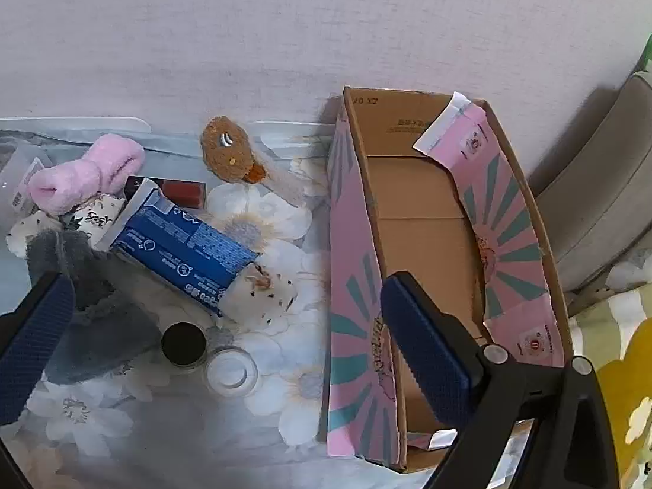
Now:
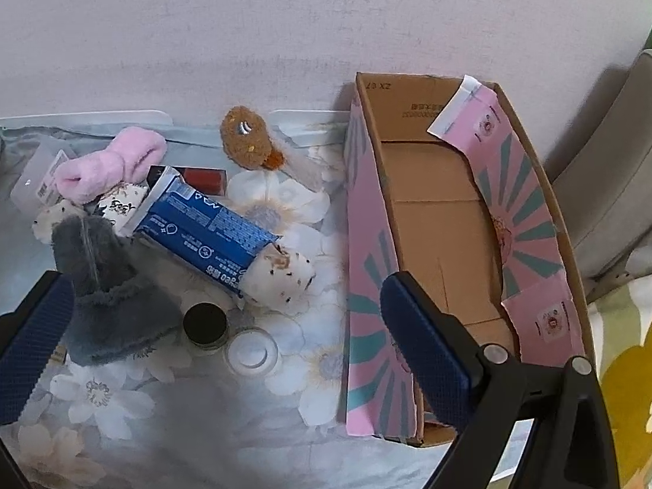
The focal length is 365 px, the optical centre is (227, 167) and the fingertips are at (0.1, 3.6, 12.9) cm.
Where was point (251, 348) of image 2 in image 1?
[230, 368]
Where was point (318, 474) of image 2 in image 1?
out of view
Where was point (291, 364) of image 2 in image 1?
[270, 383]
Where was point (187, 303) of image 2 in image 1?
[165, 322]
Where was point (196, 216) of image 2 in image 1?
[174, 231]
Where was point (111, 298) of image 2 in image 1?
[87, 318]
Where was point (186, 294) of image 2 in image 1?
[164, 311]
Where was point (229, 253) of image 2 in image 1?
[208, 271]
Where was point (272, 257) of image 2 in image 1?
[253, 278]
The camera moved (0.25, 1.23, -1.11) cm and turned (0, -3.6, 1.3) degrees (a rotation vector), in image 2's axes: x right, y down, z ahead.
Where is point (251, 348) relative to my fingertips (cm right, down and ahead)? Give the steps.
In image 1: (230, 368)
Lens distortion: too large to triangulate
Depth ≈ 26.9 cm
Right of the camera ≈ 1.9 cm
Down from the camera ≈ 14.6 cm
Offset = (right, down, depth) − fingertips = (1.9, 14.6, 26.9) − (0.1, 3.6, 12.9) = (1.8, 11.0, 14.0) cm
Between the fingers? no
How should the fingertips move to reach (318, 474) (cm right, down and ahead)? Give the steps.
In image 1: out of view, so can't triangulate
Depth ≈ 19.7 cm
Right of the camera ≈ 6.9 cm
Down from the camera ≈ 23.3 cm
Offset = (right, down, depth) − fingertips = (6.9, 23.3, 19.7) − (0.1, 3.6, 12.9) = (6.8, 19.7, 6.8) cm
Between the fingers? no
